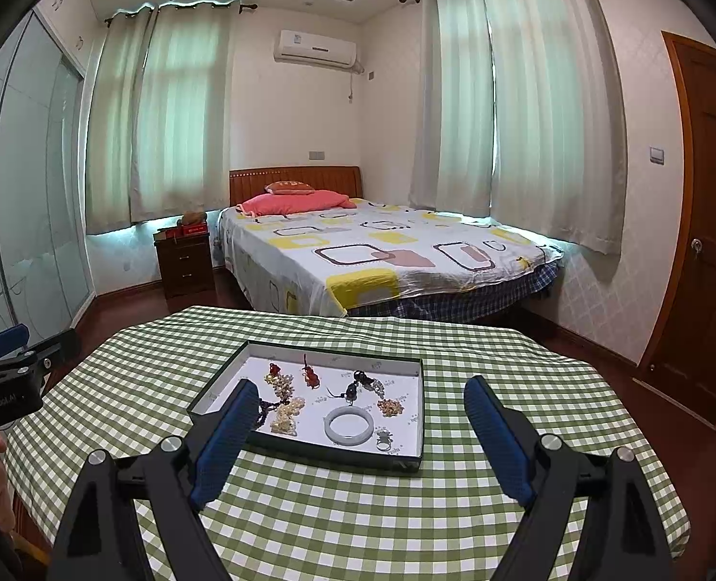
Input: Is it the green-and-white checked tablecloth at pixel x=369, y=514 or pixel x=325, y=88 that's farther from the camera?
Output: Probably pixel x=325, y=88.
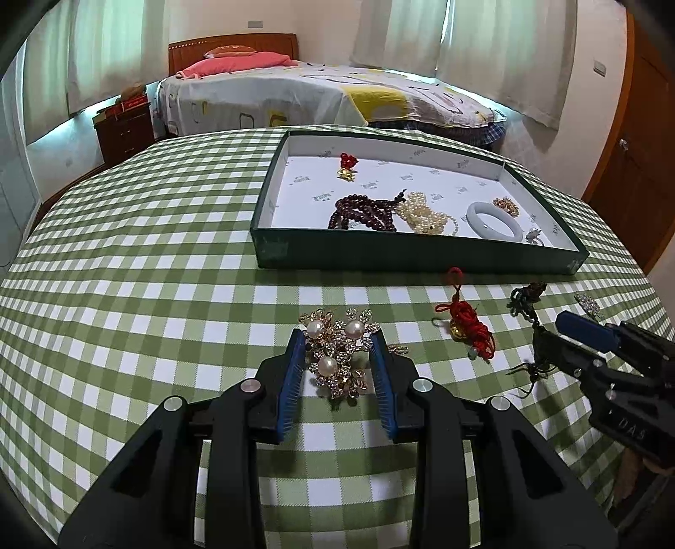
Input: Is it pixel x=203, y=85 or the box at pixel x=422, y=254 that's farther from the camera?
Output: Probably pixel x=203, y=85.
